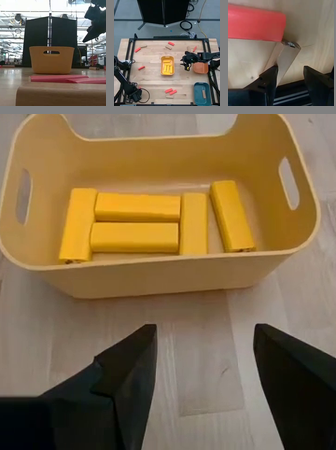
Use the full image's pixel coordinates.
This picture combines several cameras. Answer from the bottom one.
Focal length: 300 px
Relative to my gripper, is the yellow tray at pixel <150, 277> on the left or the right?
It's left for the yellow tray at pixel <150, 277>.

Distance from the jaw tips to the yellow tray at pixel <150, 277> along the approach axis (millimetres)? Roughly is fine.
Close to 89 millimetres.

